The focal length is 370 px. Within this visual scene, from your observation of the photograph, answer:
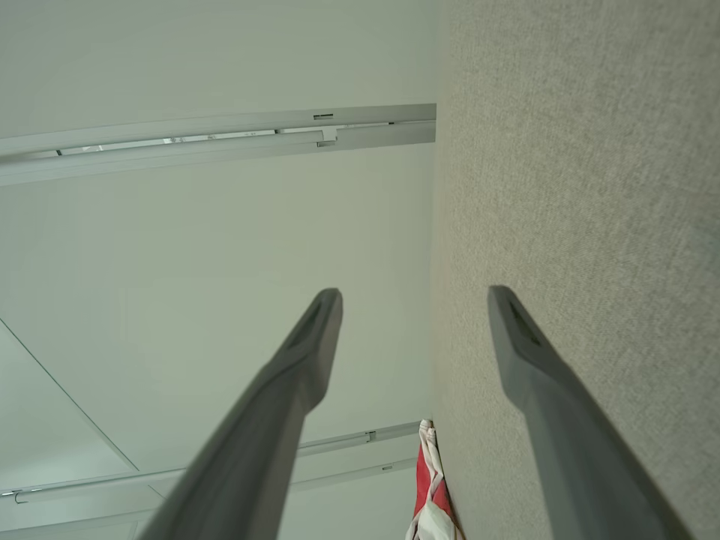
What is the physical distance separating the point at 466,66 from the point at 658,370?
10.14 inches

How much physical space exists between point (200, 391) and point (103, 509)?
59.0 centimetres

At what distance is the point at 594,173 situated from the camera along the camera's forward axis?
0.474ft

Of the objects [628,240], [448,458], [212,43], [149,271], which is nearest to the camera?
[628,240]

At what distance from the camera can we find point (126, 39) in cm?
60.9

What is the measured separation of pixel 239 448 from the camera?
2.61 inches

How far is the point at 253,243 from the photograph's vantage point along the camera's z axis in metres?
0.822

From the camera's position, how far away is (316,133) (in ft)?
2.308

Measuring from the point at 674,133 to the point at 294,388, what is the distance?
0.136m

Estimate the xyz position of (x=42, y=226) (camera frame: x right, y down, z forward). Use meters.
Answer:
(-0.597, -0.082, 0.748)

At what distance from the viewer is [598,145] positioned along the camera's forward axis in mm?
140

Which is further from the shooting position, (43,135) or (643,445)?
(43,135)

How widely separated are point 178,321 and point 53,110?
473mm

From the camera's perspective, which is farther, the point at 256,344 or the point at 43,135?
the point at 256,344

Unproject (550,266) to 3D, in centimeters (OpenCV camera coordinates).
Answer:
(10.0, -0.2, 18.4)

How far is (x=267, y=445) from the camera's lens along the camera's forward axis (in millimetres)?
68

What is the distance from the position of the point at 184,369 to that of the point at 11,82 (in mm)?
686

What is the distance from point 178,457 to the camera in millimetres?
1259

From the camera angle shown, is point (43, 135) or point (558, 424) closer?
point (558, 424)

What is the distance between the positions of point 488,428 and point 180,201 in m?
0.690

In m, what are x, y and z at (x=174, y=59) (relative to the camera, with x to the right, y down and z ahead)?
(-0.302, -0.344, 0.629)

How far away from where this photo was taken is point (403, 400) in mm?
1193

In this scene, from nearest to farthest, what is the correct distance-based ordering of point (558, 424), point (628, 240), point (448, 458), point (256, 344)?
point (558, 424) < point (628, 240) < point (448, 458) < point (256, 344)
